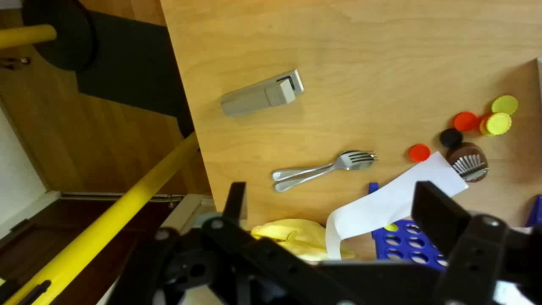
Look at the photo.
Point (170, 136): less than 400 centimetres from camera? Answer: Yes
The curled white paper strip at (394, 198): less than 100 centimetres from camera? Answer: Yes
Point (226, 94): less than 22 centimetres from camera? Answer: No
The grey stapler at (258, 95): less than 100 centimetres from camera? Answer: Yes
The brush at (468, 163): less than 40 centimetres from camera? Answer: No
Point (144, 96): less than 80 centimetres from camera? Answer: No
